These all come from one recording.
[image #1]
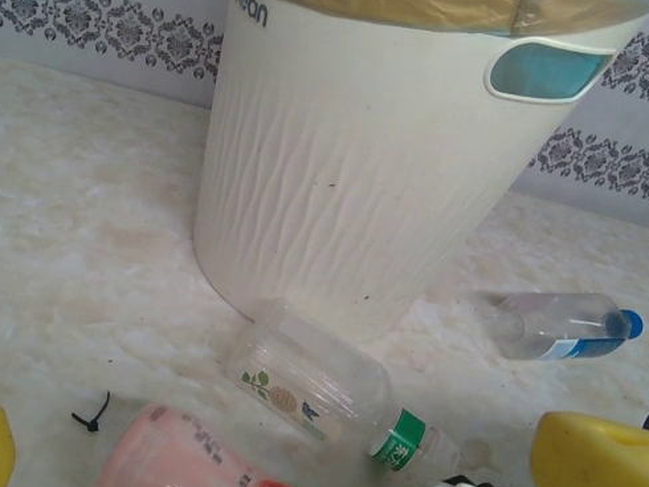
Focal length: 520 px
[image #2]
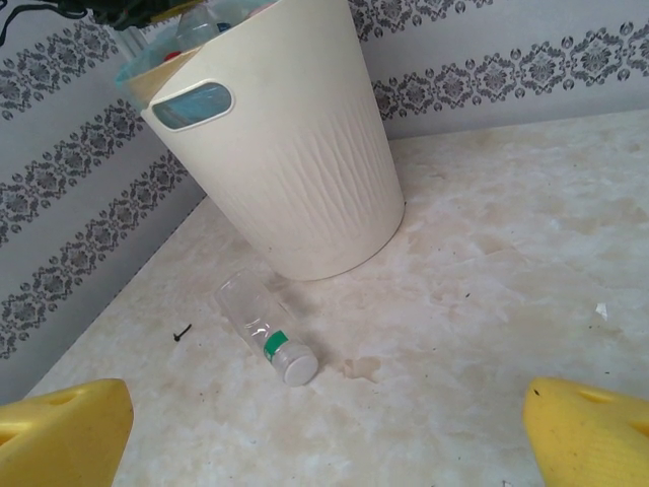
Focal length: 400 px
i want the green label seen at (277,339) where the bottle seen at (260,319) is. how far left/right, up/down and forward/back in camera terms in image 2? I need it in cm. left by 2.2 cm; up by 1.6 cm; forward by 2.3 cm
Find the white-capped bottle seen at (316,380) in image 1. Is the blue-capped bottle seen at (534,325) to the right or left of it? right
